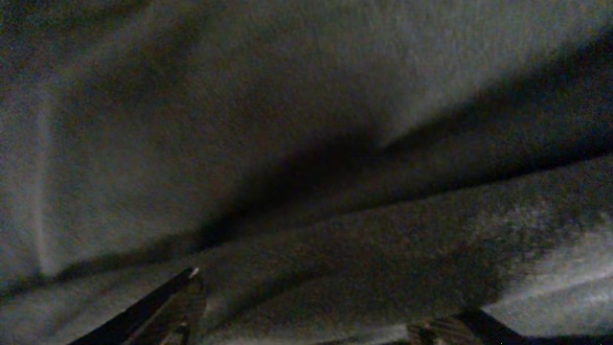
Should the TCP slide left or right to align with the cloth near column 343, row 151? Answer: Pretty sure it's right.
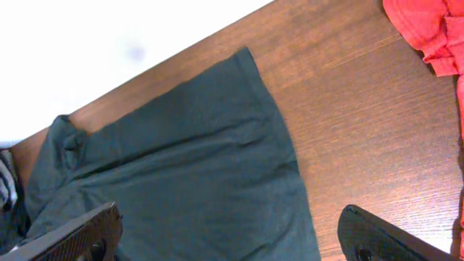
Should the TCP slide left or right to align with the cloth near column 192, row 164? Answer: Pretty sure it's left.
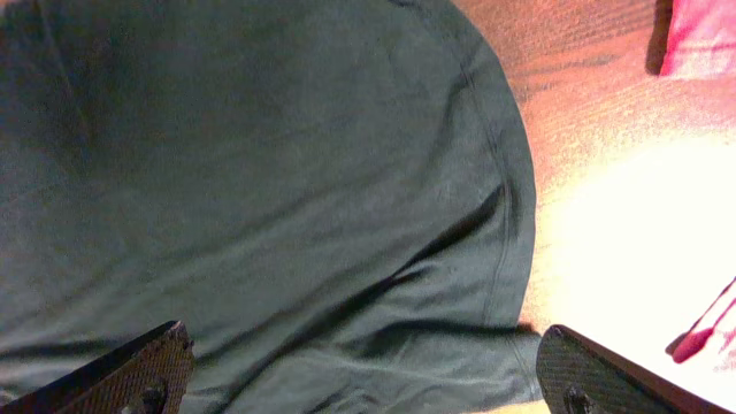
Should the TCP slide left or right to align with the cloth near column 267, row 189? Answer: Pretty sure it's left.
